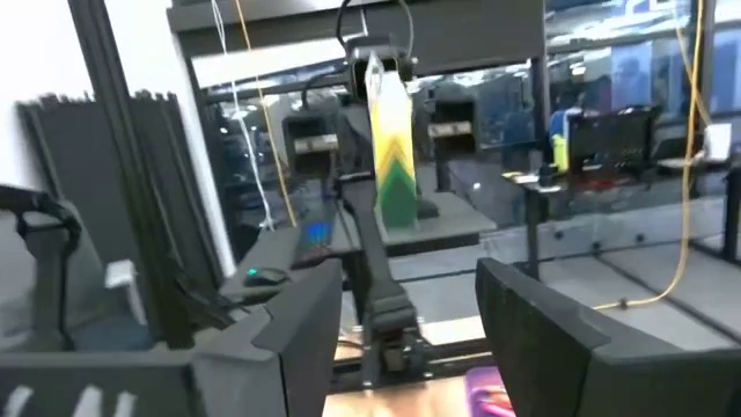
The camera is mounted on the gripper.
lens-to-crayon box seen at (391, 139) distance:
9.7in
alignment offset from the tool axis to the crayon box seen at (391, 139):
left: 0.1in, up: 0.4in
